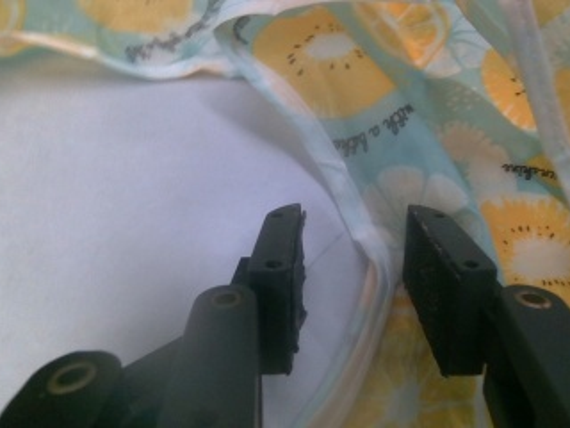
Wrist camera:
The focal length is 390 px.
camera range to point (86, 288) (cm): 11
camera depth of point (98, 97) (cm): 13
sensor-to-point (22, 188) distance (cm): 13
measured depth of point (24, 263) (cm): 12
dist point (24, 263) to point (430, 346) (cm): 11
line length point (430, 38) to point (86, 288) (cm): 13
